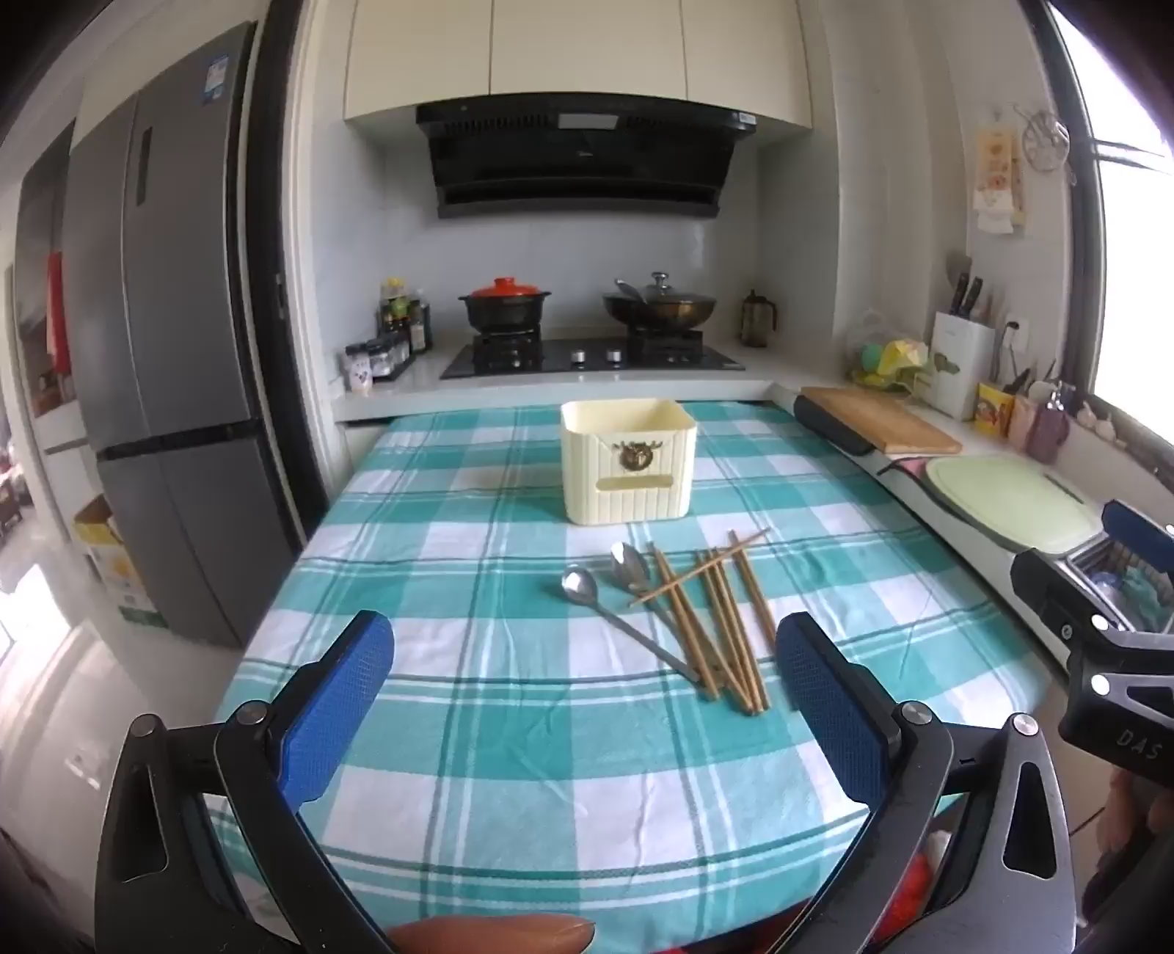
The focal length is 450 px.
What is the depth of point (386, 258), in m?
1.25
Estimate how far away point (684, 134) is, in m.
0.99
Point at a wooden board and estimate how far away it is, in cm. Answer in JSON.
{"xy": [874, 415], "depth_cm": 73.8}
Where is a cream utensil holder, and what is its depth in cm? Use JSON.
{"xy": [625, 452], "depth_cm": 53.0}
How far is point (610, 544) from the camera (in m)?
0.54
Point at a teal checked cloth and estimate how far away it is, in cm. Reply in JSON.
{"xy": [527, 759], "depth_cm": 29.1}
